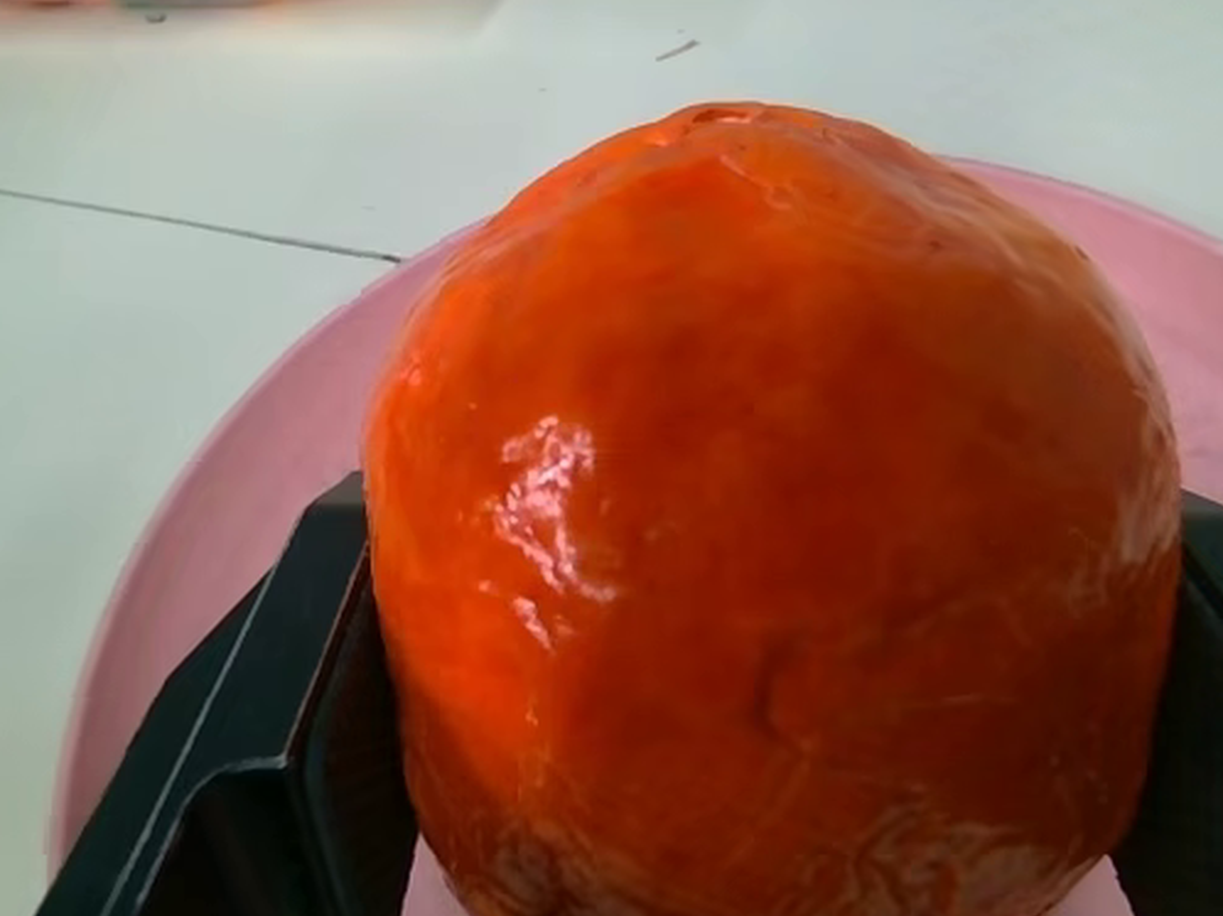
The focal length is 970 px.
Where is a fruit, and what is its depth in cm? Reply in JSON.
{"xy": [769, 573], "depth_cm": 5.6}
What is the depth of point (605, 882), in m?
0.060
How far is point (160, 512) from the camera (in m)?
0.169
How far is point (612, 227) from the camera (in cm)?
6.4
